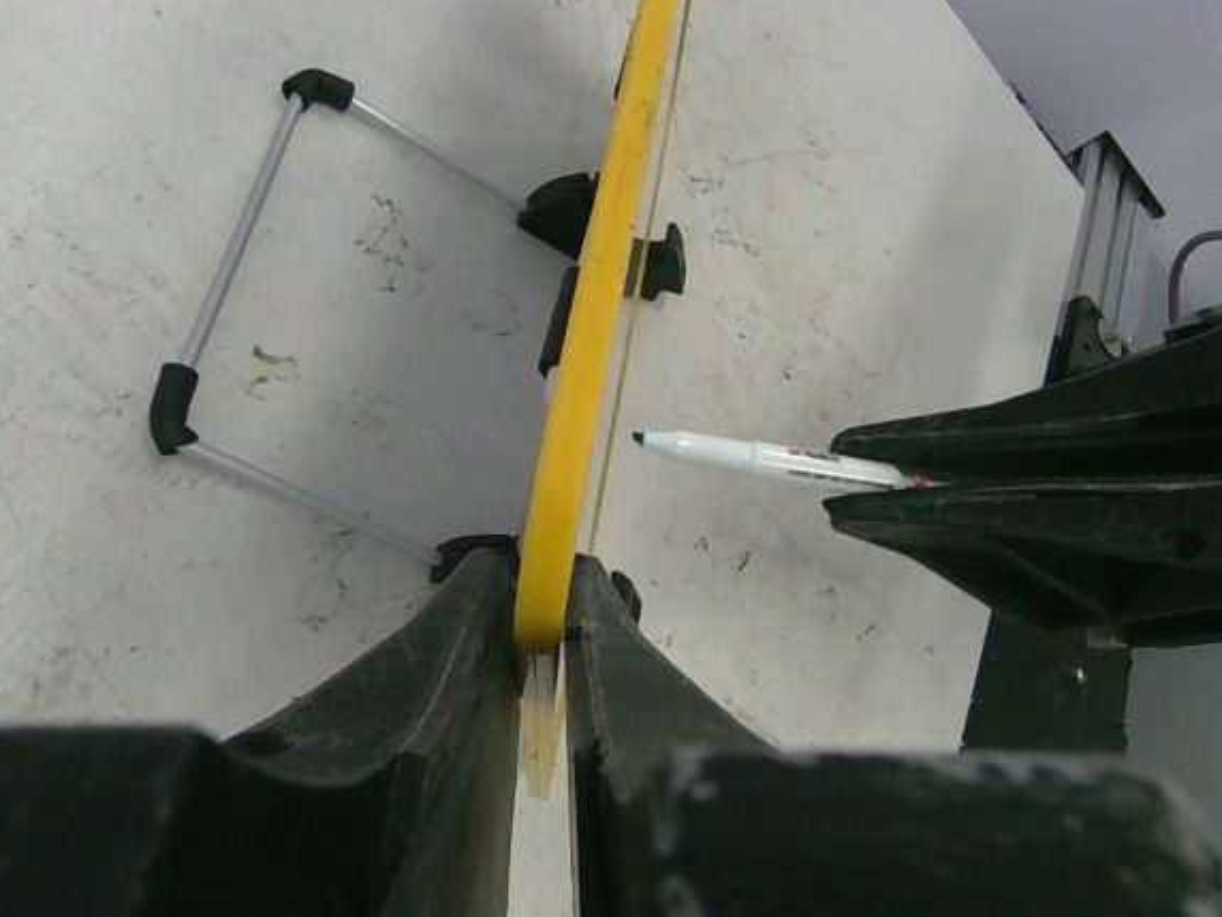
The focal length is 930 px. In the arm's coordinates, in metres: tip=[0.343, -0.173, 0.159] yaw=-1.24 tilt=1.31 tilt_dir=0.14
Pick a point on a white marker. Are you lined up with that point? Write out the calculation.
White marker: pixel (842, 475)
Where the gripper would land, going straight down: (256, 675)
Gap right in the picture ≈ 0.108 m
Gap up in the picture ≈ 0.046 m
Picture right, in the arm's axes = (cos(yaw), sin(yaw)) = (cos(-1.24), sin(-1.24)) = (0.325, -0.946)
Picture up, in the arm's axes = (-sin(yaw), cos(yaw)) = (0.946, 0.325)
Move = gap right × picture right + gap up × picture up = 0.108 × (0.325, -0.946) + 0.046 × (0.946, 0.325) = (0.079, -0.087) m
New position = tip + move = (0.343, -0.173) + (0.079, -0.087) = (0.422, -0.260) m
Distance to move = √(0.079² + (-0.087)²) = 0.118 m
Lined up (within 0.02 m)? 0.118 ≥ 0.02, so no
